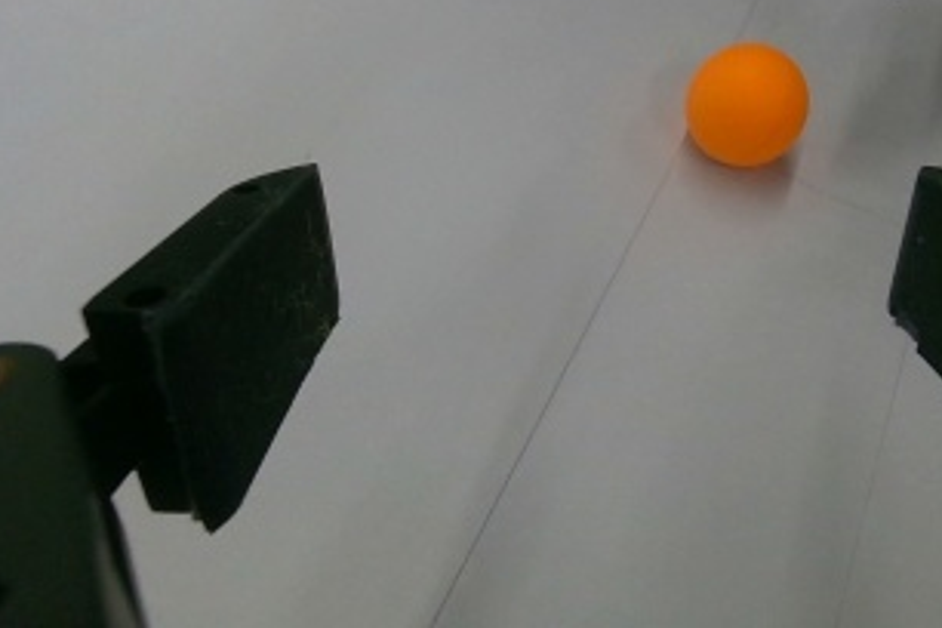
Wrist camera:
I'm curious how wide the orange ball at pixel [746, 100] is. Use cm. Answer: 3.8 cm.
